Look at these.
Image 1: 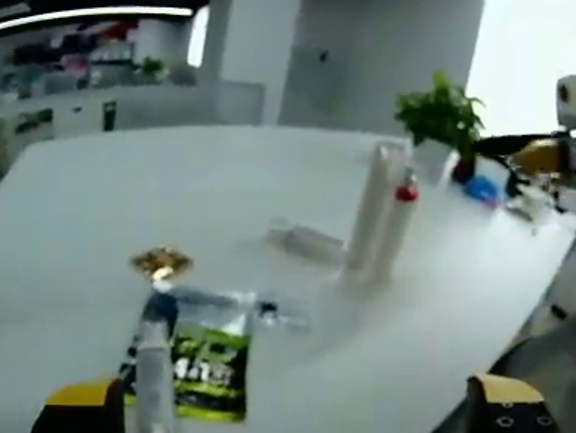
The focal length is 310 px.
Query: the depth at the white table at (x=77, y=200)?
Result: approx. 48.7 cm
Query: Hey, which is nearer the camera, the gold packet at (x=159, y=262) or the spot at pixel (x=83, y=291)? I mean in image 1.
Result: the spot at pixel (x=83, y=291)
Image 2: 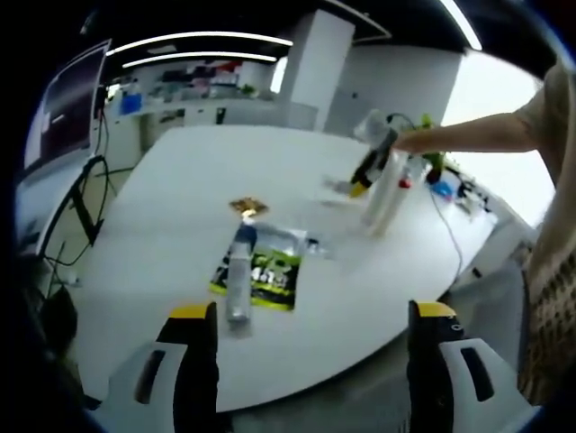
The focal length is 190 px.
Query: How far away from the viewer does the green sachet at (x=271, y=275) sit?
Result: approx. 25.8 cm
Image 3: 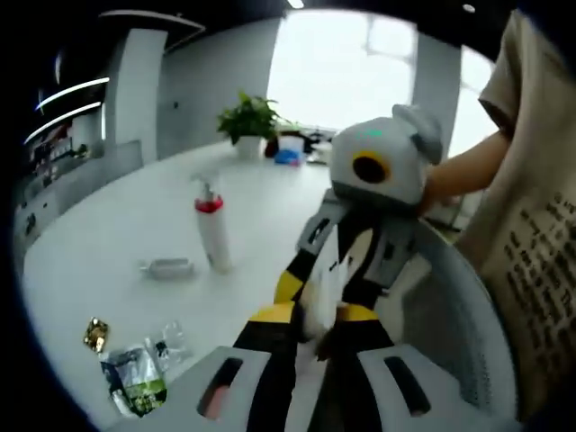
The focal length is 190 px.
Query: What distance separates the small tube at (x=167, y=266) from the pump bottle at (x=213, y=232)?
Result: approx. 11.6 cm
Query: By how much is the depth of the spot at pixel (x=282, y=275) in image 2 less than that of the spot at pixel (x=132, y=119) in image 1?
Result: 91.0 cm
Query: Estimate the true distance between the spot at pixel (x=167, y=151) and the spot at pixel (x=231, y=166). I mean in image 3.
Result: approx. 288.7 cm
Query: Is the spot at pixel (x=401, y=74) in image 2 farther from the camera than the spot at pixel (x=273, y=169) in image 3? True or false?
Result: true
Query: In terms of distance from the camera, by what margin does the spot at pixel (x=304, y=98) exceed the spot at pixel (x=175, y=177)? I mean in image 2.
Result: approx. 196.8 cm
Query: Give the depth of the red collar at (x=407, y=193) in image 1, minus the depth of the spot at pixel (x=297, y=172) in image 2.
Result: -20.1 cm
